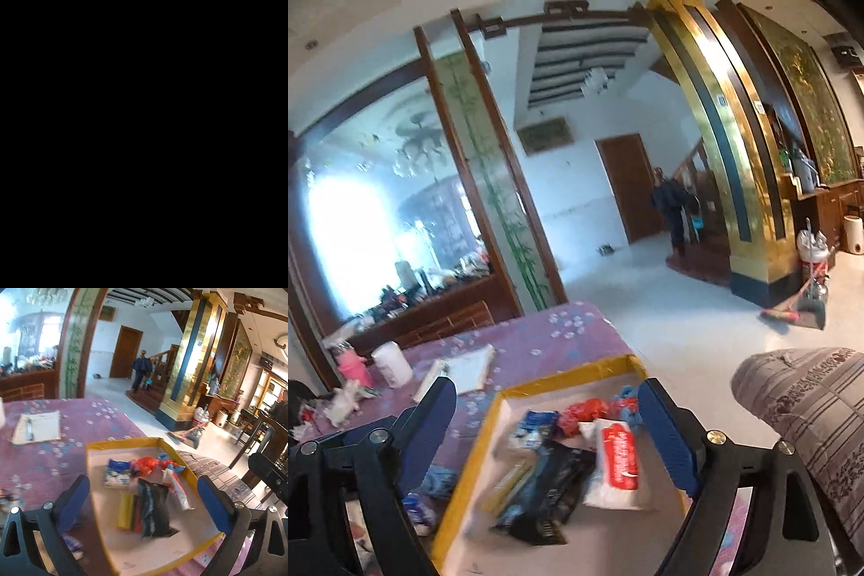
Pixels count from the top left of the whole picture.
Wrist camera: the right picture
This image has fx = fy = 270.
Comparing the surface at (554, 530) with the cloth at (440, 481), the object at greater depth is the cloth at (440, 481).
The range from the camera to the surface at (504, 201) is 1.4 m.
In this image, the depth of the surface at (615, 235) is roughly 4.8 m.
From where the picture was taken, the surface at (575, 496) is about 0.2 m away.
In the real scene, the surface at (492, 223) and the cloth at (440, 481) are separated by 1.3 m, point to point.
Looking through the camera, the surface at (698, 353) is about 1.5 m away.
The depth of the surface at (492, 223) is 1.4 m.
